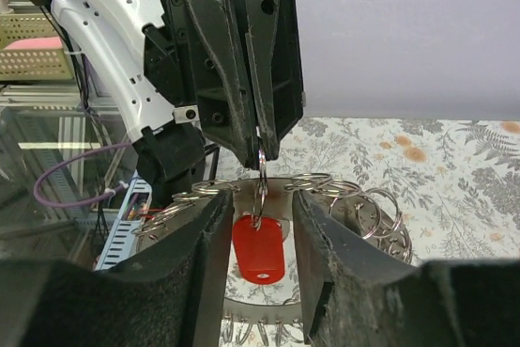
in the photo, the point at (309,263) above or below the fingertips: below
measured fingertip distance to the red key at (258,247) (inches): 1.0
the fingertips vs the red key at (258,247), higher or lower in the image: higher
